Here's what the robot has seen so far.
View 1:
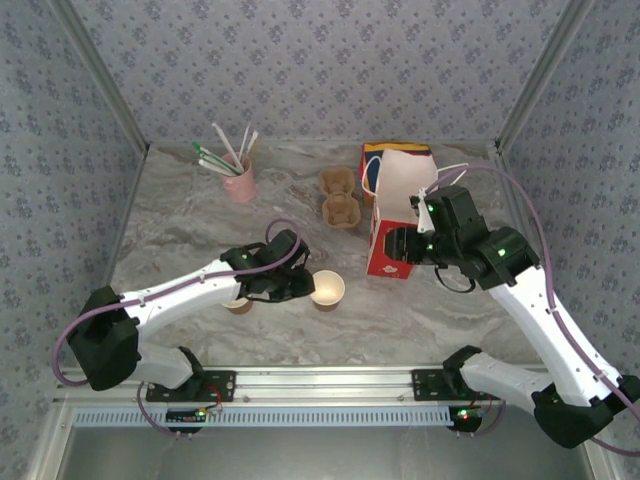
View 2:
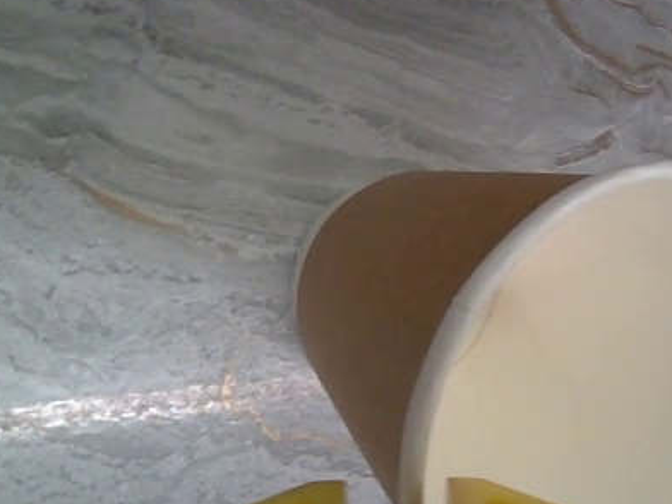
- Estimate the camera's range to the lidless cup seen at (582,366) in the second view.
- 15.8 cm
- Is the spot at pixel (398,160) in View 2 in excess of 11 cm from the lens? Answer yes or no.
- yes
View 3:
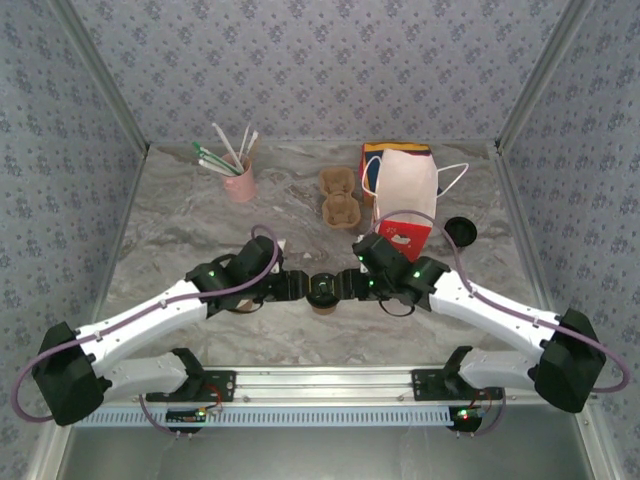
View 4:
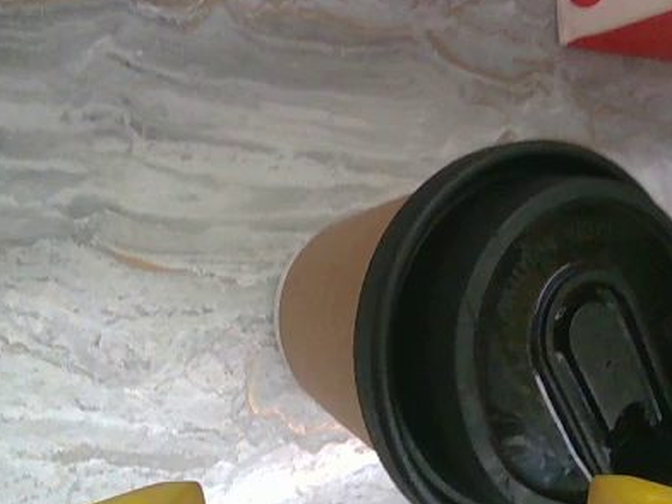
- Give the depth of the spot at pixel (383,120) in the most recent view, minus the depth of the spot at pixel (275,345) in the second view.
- 5.4 cm
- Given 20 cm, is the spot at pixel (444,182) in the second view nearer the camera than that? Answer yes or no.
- yes
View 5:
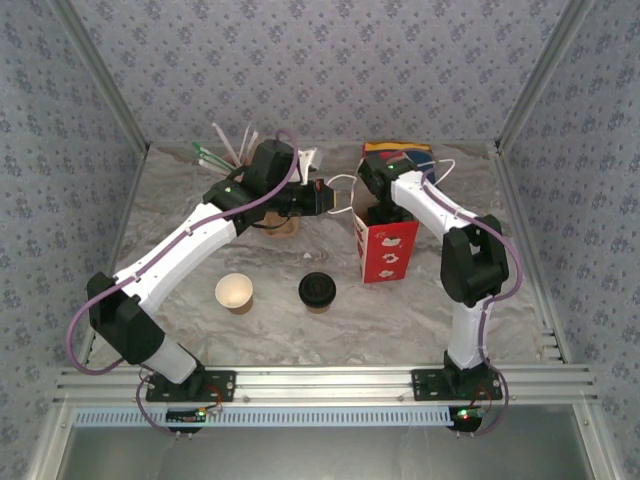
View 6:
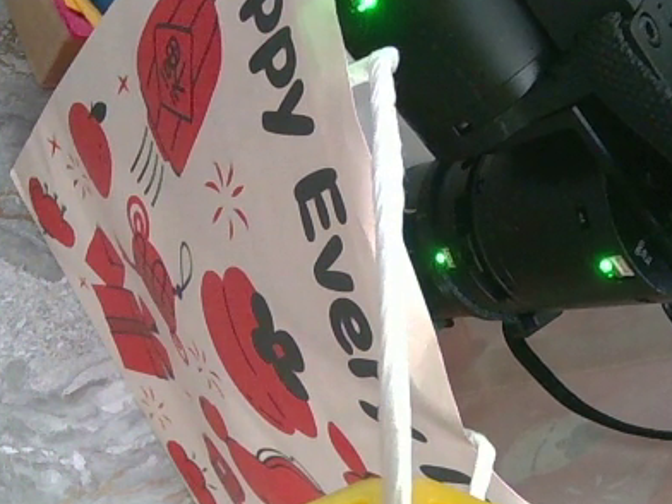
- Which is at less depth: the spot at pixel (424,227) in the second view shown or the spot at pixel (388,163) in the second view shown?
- the spot at pixel (424,227) in the second view shown
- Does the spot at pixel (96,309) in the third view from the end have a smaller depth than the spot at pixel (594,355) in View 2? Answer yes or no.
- no
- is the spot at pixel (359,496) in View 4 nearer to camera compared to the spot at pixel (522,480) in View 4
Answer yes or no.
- no
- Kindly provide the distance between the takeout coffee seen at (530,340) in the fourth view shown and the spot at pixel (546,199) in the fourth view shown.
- 2.7 cm
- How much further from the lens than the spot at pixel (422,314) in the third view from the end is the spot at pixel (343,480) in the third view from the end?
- 10.2 cm
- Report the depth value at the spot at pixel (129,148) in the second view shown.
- 15.7 cm
